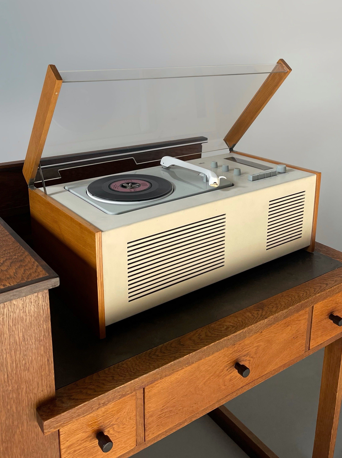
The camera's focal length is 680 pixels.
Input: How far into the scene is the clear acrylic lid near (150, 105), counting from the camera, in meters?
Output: 1.442m
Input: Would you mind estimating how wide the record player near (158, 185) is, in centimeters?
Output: 58.9cm
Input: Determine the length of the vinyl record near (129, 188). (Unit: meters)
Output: 0.174m
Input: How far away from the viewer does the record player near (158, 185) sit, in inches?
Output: 54.7in
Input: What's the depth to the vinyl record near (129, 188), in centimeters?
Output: 137.7cm
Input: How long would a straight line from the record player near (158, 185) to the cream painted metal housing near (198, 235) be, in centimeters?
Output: 15.2cm
